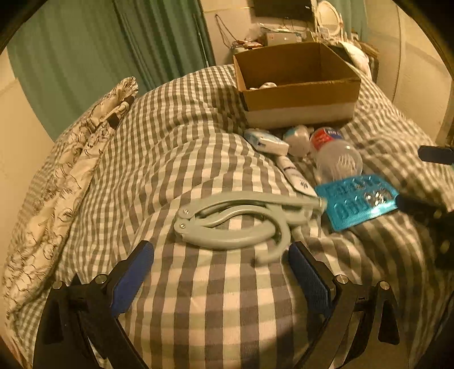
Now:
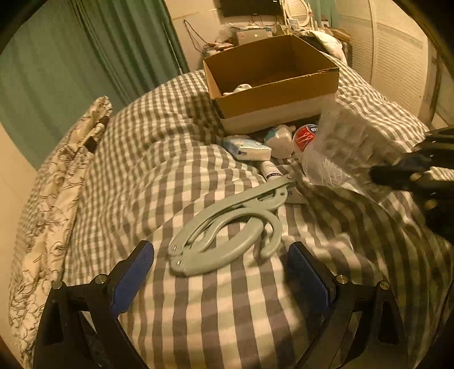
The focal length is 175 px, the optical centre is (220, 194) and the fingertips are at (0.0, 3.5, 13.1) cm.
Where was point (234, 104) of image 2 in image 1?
[259, 99]
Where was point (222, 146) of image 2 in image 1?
[243, 137]
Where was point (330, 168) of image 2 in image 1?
[341, 170]
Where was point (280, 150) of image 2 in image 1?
[297, 148]
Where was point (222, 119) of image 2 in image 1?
[246, 112]
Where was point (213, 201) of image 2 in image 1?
[231, 180]
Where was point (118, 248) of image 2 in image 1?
[130, 217]
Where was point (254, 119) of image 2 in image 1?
[276, 116]
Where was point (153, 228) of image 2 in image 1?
[171, 198]
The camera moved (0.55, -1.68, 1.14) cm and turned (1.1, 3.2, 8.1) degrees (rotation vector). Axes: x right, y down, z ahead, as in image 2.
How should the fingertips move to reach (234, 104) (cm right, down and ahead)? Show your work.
Match in image 1: (259, 99)
Lens distortion: too large to triangulate
Depth ≈ 22.7 cm
Right of the camera ≈ 2.1 cm
Down from the camera ≈ -12.8 cm
From the fingertips = (right, down, depth) - fingertips = (2.1, -12.8, 22.7) - (0.0, 3.5, 13.1) = (2.1, -16.3, 9.6) cm
Between the fingers? no
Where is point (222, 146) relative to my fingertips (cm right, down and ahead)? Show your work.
Match in image 1: (243, 137)
Lens distortion: small
With the camera's turn undone = (243, 137) rotated by (-1.1, -3.2, -8.1) degrees = (225, 139)
Shift in y = 139 - 146 = -7 px, too small to triangulate
Depth ≈ 27.5 cm
Right of the camera ≈ 0.4 cm
Down from the camera ≈ -7.7 cm
From the fingertips = (right, down, depth) - fingertips = (0.4, -7.7, 27.5) - (0.0, 3.5, 13.1) = (0.4, -11.2, 14.4) cm
Between the fingers? no
